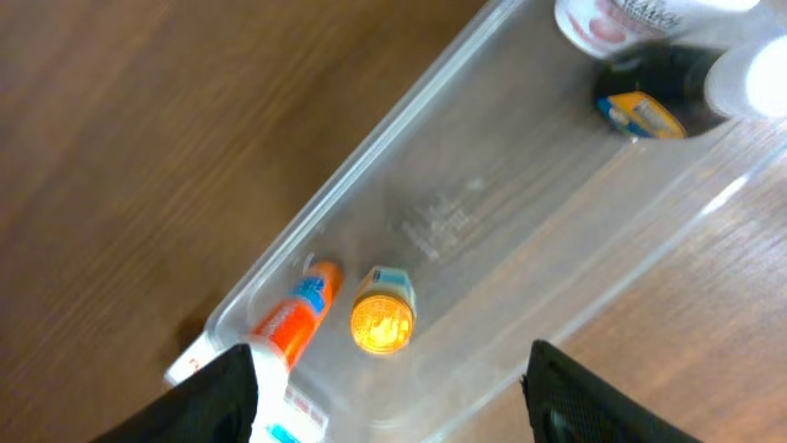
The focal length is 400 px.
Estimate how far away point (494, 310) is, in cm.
30.0
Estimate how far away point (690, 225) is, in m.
0.279
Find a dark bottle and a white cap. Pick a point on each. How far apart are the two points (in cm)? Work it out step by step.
Dark bottle: at (673, 87), depth ~ 19.2 cm
White cap: at (747, 75), depth ~ 15.4 cm
Offset in the image plane ~ 0.8 cm
Depth offset = 19.2 - 15.4 = 3.8 cm
Distance = sqrt(offset in the image plane**2 + depth offset**2) = sqrt(0.8**2 + 3.8**2) = 3.9 cm
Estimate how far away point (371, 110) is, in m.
0.277
